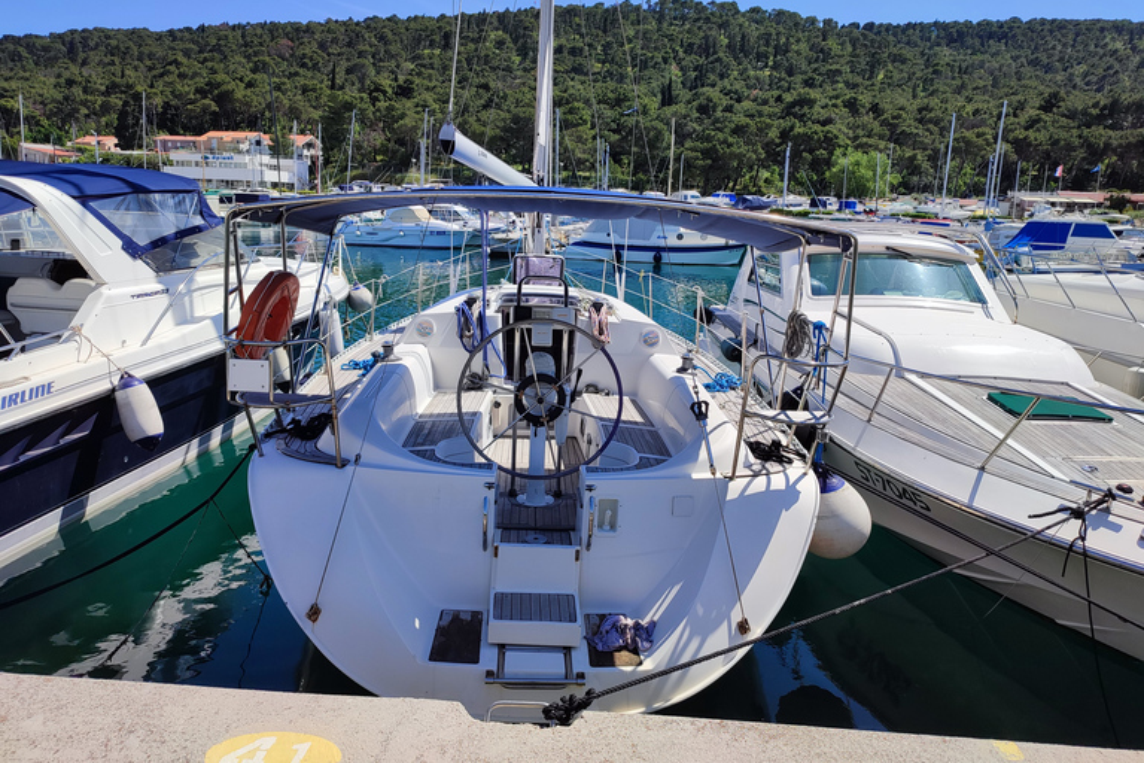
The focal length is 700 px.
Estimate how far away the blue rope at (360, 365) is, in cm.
572.9
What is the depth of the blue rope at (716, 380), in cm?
528.3
